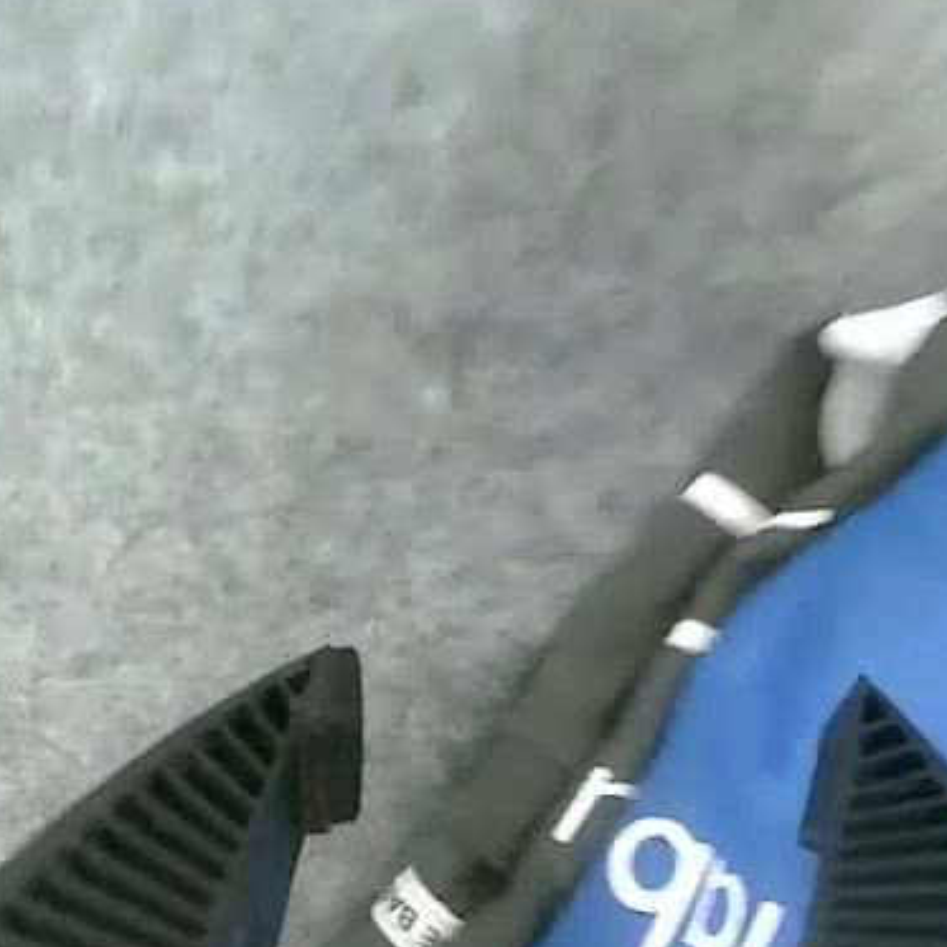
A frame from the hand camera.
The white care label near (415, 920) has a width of 1.2 cm.
